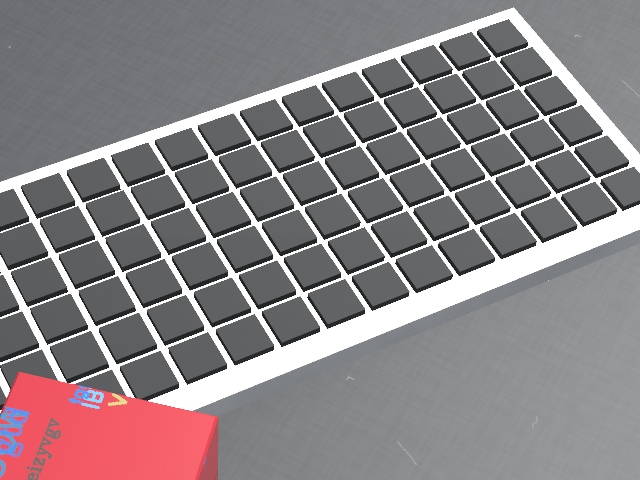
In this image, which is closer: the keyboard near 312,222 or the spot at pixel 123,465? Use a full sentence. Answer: Weighing the keyboard near 312,222 against the spot at pixel 123,465 for camera distance, the nearer is the spot at pixel 123,465.
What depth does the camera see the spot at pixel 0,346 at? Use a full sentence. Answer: The camera is separated from the spot at pixel 0,346 by 59.5 cm.
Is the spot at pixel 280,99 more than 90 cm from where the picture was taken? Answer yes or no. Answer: no
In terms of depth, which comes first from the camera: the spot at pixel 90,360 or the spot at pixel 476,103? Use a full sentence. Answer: Between the spot at pixel 90,360 and the spot at pixel 476,103, the one closer to the camera is the spot at pixel 90,360.
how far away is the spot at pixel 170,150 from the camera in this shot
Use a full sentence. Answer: The spot at pixel 170,150 has a depth from the camera of 66.0 cm.
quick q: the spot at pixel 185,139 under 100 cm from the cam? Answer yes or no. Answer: yes
